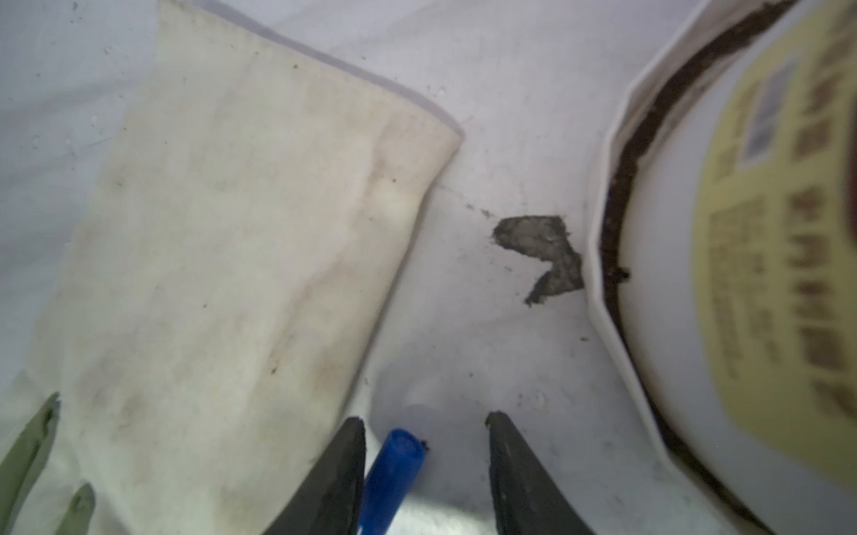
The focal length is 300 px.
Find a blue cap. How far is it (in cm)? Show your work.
Location: (394, 473)
Edge pixels: (367, 474), (406, 494)
Span in the image = sqrt((406 - 367)^2 + (494 - 474)^2) = 44 px
Physical span: about 1.3 cm
Depth = focal length * physical span / span in the image = 300 * 1.3 / 44 = 8.9 cm
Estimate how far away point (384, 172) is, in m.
0.097
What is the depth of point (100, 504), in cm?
10.2
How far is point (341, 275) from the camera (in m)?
0.096
